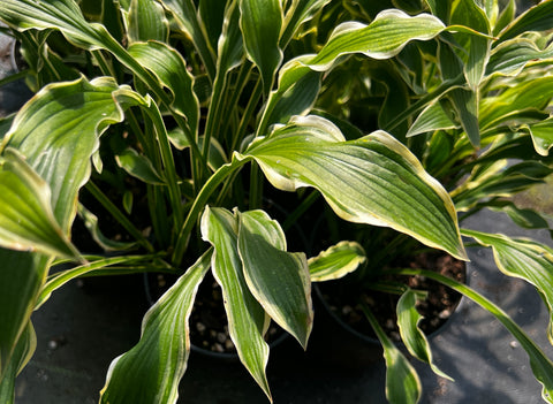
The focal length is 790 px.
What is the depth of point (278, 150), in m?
0.615
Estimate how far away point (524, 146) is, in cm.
76.1
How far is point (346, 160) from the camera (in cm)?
59.2
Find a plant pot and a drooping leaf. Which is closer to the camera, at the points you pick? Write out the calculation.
Plant pot: pixel (388, 303), depth ~ 88.9 cm
Drooping leaf: pixel (361, 178), depth ~ 58.6 cm
Comparison: 58.6 < 88.9
Answer: drooping leaf
